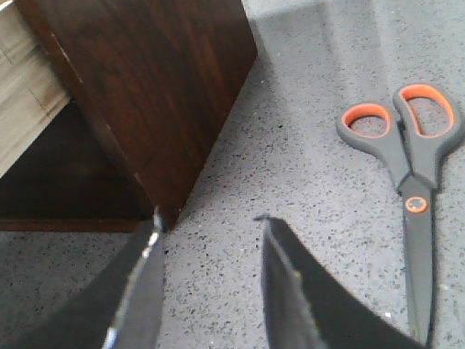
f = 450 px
Prompt: From the fingertips, how far forward (along the gripper axis) is the scissors @ (412, 161)?
Response: Around 149 mm forward.

Prompt: Does the scissors @ (412, 161) lie left or right of the jaws?
Response: Right, I think.

